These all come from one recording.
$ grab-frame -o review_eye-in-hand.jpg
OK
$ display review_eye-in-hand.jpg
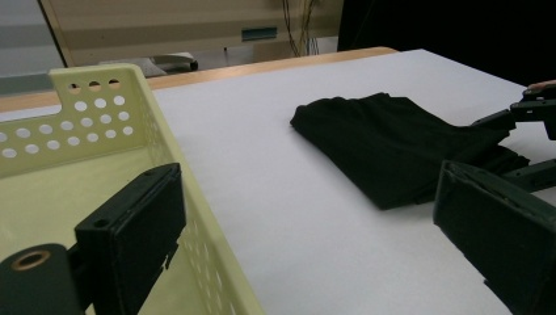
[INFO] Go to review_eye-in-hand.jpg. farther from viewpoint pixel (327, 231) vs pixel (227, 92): pixel (227, 92)
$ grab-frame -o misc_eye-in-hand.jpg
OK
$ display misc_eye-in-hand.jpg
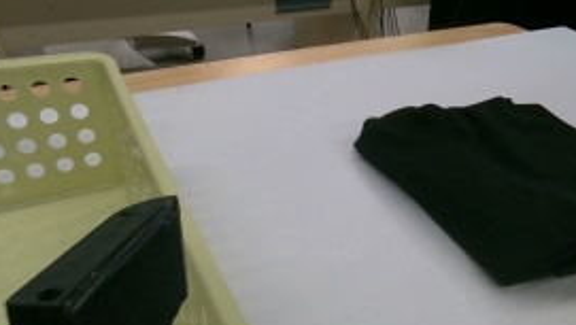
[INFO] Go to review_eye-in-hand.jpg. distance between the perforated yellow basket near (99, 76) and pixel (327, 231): 23 cm
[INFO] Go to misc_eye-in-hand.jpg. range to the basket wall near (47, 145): 28 cm
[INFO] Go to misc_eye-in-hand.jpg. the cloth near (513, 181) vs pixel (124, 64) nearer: the cloth near (513, 181)
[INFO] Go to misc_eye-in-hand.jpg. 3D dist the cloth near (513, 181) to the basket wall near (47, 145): 28 cm
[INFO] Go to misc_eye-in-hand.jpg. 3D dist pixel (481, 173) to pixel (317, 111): 15 cm
